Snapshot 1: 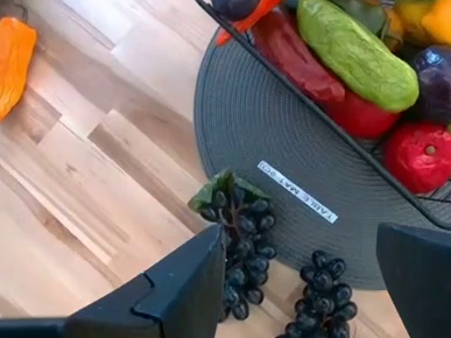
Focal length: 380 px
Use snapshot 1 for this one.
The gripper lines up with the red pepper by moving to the right.
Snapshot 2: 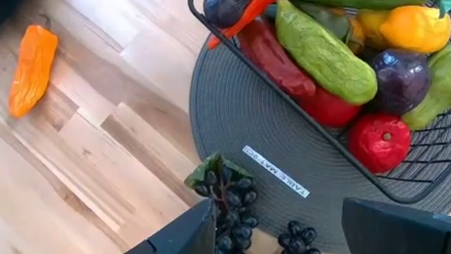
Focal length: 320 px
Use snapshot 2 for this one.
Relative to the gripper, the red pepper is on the right.
